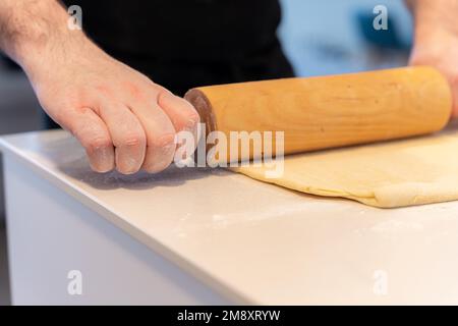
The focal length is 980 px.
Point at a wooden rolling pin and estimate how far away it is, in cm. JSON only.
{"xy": [330, 107], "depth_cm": 93.2}
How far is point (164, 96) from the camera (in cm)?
85.2
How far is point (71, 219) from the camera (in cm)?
86.5
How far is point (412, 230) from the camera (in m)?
0.748
